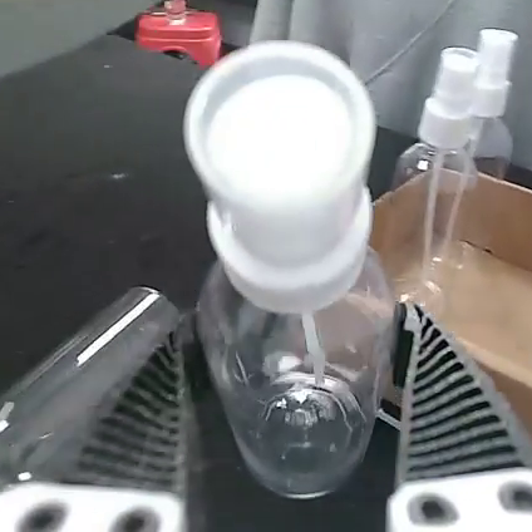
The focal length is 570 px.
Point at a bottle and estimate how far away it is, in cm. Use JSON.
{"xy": [439, 156], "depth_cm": 27.4}
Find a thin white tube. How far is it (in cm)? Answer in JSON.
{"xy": [308, 324], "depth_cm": 10.6}
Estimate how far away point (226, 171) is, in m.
0.072
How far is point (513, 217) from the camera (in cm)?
34.9
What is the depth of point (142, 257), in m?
0.358
